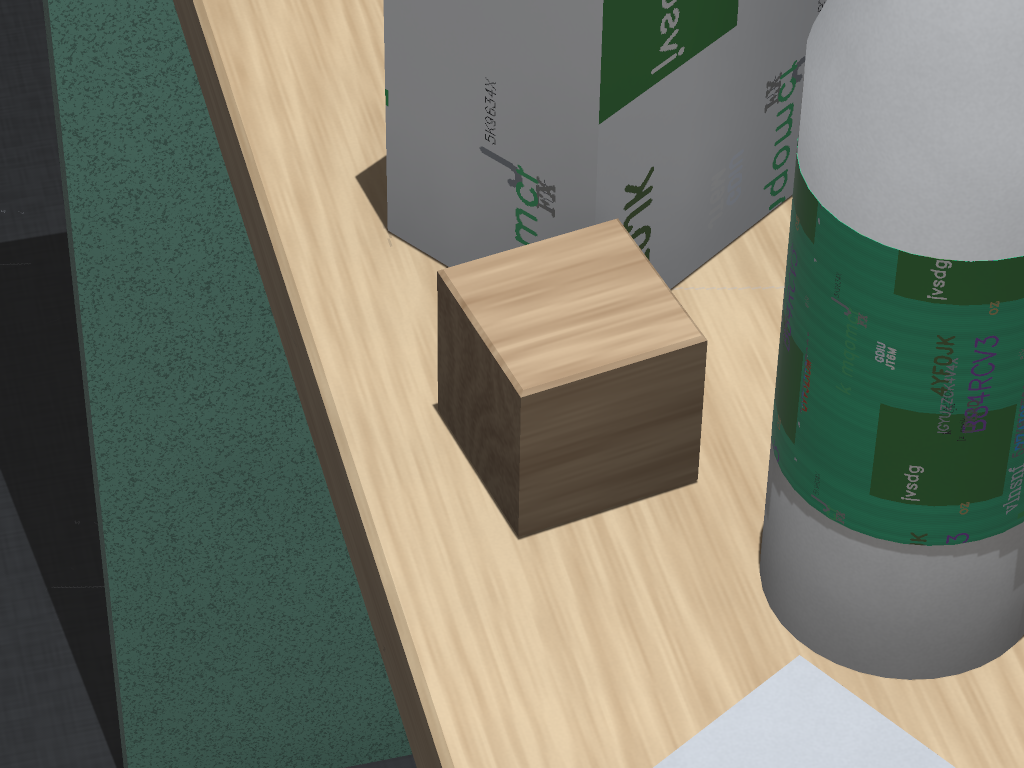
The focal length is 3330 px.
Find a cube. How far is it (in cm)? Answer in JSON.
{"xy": [570, 375], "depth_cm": 69.1}
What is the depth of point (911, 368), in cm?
63.0
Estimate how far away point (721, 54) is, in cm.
74.1
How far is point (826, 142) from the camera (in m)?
0.611
